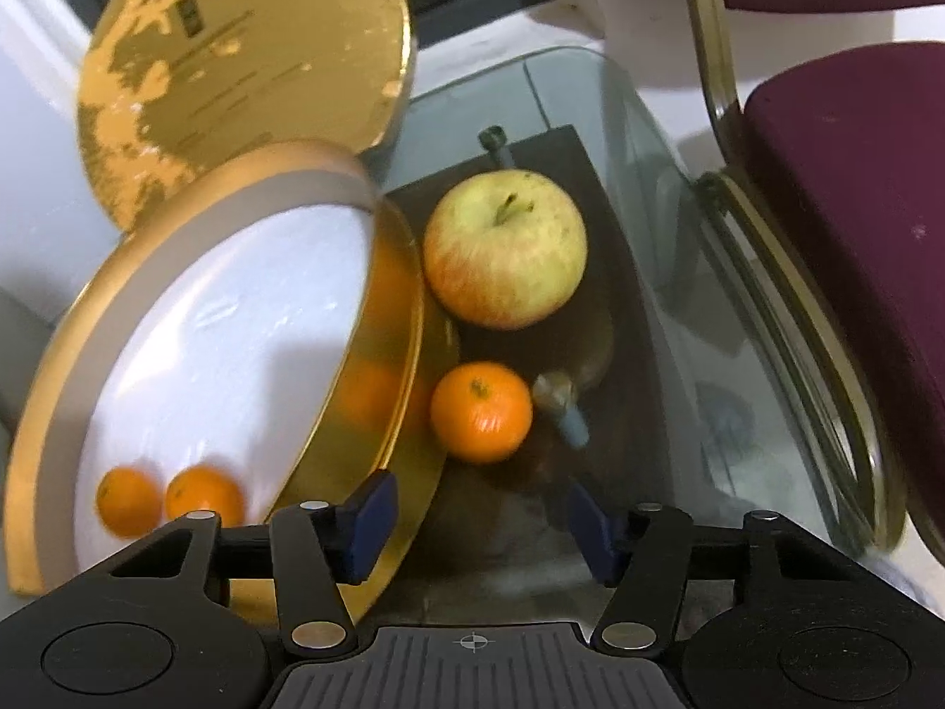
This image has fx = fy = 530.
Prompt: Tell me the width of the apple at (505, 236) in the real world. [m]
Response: 0.075 m

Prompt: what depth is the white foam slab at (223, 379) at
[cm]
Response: 32.1 cm

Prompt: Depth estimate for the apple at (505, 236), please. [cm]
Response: 22.5 cm

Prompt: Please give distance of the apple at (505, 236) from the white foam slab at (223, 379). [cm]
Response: 21.4 cm

